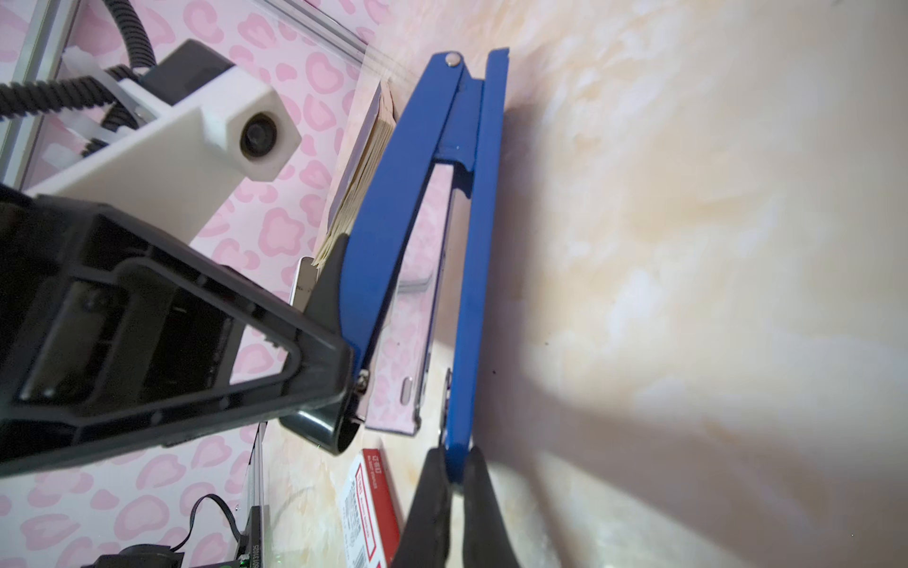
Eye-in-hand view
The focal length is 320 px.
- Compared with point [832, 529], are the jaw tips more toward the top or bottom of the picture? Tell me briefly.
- The jaw tips are closer to the top edge than point [832, 529].
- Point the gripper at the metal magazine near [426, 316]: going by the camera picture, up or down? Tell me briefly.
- The gripper should go up.
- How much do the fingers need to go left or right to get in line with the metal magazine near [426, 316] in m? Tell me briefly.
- Roughly 0.007 m to the left.
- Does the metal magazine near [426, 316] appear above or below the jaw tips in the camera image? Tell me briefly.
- The metal magazine near [426, 316] appears above the jaw tips in the camera image.
